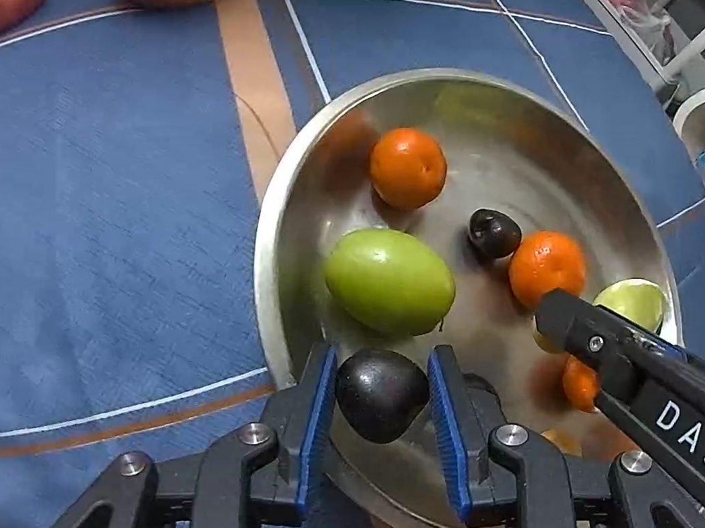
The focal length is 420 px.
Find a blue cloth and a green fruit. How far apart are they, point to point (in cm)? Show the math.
Blue cloth: at (49, 198), depth: about 14.0 cm
Green fruit: at (391, 281), depth: about 14.7 cm
Offset across the image: about 15.2 cm
Depth offset = 14.7 - 14.0 = 0.7 cm
Distance = sqrt(offset across the image^2 + depth offset^2) = sqrt(15.2^2 + 0.7^2) = 15.2 cm
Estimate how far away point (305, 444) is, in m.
0.077
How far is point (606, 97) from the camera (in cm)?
31.5
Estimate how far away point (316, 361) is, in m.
0.110
